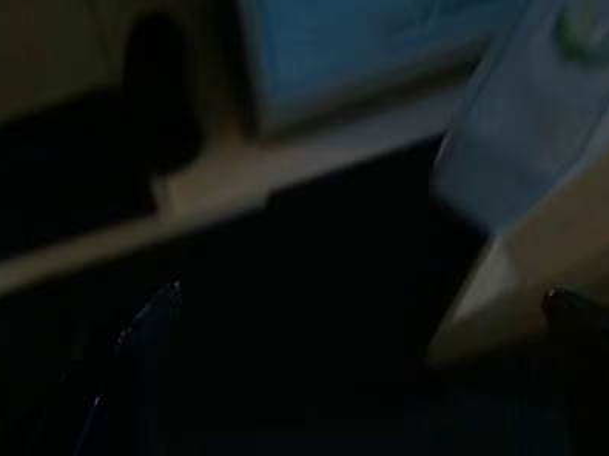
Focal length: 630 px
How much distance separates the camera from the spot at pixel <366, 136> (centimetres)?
Approx. 79.7 centimetres
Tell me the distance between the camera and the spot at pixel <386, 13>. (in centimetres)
Approx. 67.1 centimetres
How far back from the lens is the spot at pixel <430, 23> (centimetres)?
Approx. 70.5 centimetres
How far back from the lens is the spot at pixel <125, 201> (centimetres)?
Approx. 77.2 centimetres
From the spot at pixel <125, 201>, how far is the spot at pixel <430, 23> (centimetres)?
Approx. 41.4 centimetres
